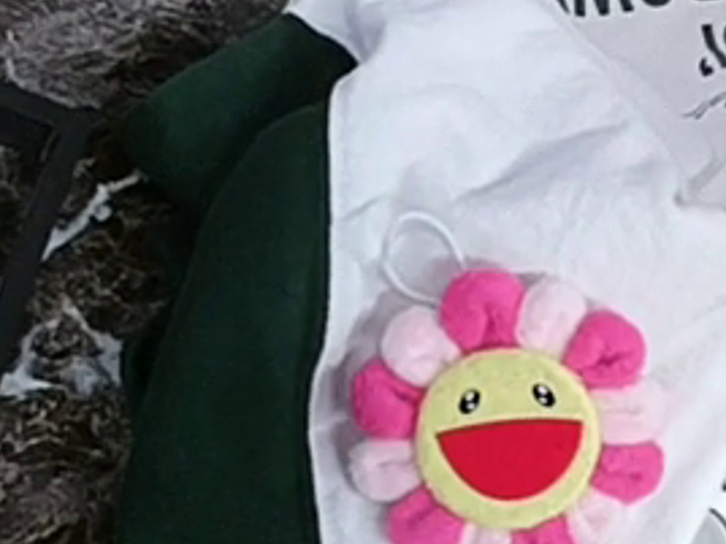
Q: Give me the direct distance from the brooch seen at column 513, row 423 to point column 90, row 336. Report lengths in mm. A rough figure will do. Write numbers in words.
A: One hundred two millimetres
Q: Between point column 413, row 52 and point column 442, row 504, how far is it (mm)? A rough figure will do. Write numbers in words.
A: One hundred three millimetres
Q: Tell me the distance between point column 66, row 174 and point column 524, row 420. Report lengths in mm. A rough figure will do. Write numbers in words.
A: One hundred sixteen millimetres
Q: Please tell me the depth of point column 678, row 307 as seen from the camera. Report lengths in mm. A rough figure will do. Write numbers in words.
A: Two hundred four millimetres
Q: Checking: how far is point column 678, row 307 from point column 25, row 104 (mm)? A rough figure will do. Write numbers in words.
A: One hundred fifty-eight millimetres
